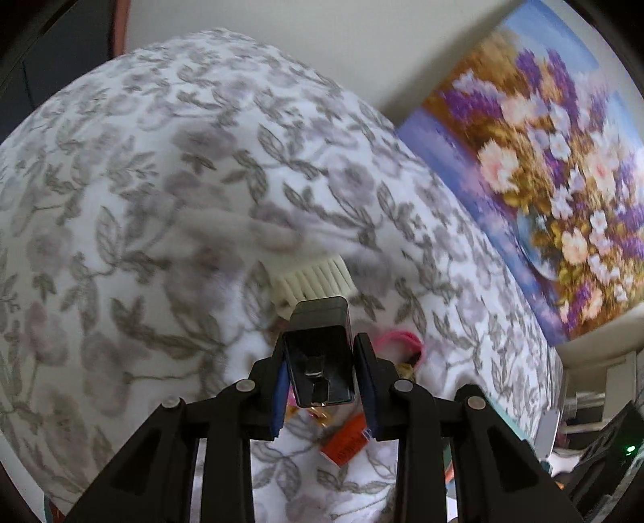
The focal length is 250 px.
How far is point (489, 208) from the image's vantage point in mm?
325

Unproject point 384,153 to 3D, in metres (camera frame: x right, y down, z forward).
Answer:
(0.090, -0.173, 0.308)

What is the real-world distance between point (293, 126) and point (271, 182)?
0.330ft

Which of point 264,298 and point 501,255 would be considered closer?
point 264,298

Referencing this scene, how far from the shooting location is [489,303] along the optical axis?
0.985 feet

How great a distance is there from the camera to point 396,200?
0.925ft

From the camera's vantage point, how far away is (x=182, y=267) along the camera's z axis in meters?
0.168

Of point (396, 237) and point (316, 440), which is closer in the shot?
point (316, 440)

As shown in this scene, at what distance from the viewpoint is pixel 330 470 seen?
0.160 meters

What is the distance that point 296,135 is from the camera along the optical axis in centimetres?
25.6

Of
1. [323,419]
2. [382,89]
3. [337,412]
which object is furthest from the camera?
[382,89]

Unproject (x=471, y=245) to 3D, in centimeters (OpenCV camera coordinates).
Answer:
(22.6, -4.7, 32.2)

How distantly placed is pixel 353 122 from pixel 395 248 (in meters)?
0.202

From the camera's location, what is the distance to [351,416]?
18.3cm

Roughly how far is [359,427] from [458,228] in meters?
0.299

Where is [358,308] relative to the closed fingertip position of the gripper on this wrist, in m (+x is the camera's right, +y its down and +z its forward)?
(0.034, -0.007, 0.086)

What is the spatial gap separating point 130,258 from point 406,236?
0.276m

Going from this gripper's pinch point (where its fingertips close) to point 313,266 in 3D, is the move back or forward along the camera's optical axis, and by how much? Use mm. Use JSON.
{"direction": "forward", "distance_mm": 33}

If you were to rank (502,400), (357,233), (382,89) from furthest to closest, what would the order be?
1. (382,89)
2. (502,400)
3. (357,233)

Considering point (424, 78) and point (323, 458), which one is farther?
point (424, 78)

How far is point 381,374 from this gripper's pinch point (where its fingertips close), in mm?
51

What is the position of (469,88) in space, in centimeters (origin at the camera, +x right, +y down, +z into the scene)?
(21.1, -26.8, 22.6)

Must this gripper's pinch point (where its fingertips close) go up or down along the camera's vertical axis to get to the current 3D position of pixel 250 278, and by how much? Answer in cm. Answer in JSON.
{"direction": "up", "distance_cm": 3.3}

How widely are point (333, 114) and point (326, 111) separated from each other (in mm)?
12

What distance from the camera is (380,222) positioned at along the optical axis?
259mm

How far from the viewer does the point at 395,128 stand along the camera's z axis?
348 millimetres

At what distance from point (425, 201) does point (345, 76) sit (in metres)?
0.280
